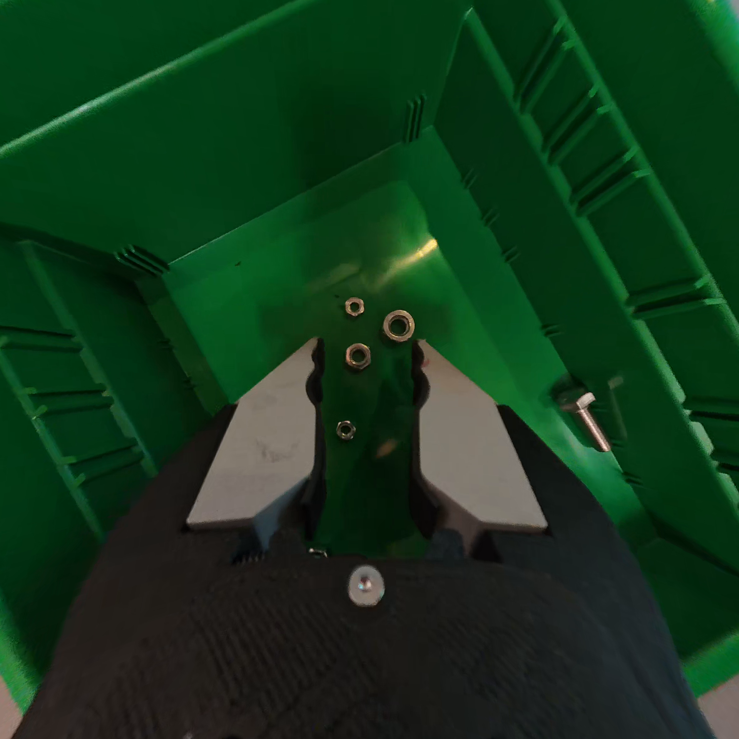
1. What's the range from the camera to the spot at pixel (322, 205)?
About 16.8 centimetres.
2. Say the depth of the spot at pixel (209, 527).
About 6.2 centimetres.
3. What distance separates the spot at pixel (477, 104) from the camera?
About 13.7 centimetres.
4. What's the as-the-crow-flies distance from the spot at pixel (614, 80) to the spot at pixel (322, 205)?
About 12.4 centimetres.
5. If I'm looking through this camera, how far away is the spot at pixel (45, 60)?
About 8.0 centimetres.
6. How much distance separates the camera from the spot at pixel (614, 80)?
About 9.4 centimetres.
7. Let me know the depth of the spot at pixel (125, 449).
About 11.2 centimetres.
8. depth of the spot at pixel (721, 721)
About 17.6 centimetres.
